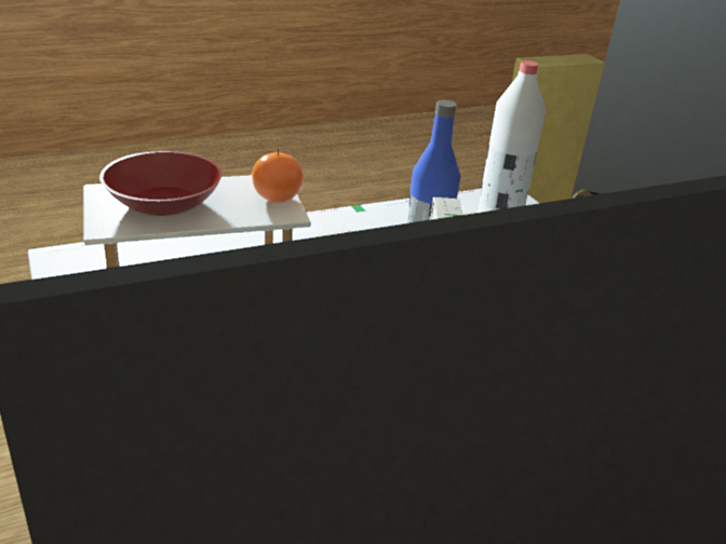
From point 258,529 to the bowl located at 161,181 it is 19.2 inches.
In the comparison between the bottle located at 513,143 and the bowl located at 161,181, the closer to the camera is the bowl.
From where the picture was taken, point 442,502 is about 25.3 inches away.
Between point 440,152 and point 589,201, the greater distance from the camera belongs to point 440,152.
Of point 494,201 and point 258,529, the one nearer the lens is point 258,529.
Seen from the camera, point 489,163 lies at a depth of 54.4 inches.
